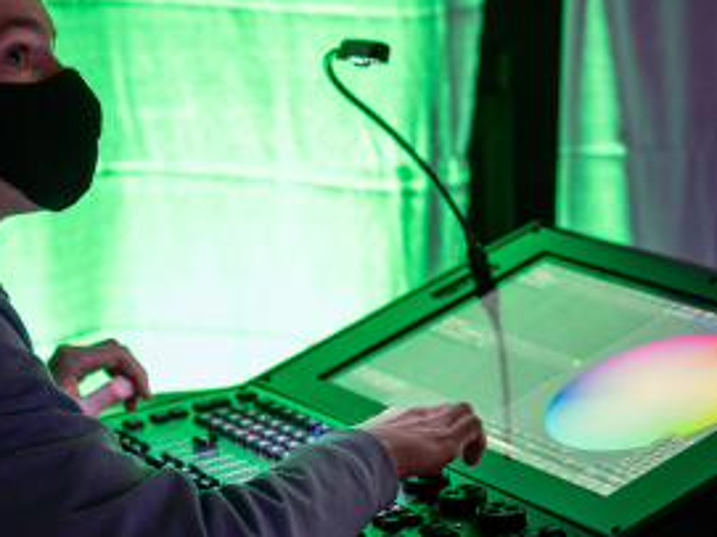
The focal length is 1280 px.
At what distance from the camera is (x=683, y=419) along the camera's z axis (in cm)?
121

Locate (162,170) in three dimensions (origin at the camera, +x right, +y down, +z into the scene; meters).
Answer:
(-0.29, -0.15, 1.93)

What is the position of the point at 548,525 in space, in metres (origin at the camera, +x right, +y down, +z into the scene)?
(0.16, 0.22, 1.12)

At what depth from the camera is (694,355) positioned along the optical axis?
1300 millimetres

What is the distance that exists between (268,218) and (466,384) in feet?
2.17

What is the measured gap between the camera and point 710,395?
123 centimetres

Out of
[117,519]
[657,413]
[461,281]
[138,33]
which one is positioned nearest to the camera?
[117,519]

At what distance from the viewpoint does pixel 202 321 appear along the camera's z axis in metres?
1.99

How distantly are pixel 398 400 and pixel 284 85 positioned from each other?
0.69 metres

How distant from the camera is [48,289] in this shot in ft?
6.13

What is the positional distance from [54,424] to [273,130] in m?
1.12

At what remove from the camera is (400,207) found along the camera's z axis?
1992 mm

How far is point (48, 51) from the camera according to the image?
126cm

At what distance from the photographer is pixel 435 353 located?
4.84ft

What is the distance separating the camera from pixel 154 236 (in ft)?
6.39

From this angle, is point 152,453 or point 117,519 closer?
point 117,519

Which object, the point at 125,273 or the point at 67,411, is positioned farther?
the point at 125,273

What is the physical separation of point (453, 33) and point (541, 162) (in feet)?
0.76

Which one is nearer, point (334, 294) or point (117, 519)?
point (117, 519)

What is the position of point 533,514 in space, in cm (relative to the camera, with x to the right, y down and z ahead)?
(15, 22, 115)

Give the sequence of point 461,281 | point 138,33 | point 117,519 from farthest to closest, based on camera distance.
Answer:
point 138,33 > point 461,281 > point 117,519

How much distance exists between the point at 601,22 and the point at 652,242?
0.34 meters

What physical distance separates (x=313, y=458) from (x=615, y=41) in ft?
3.81
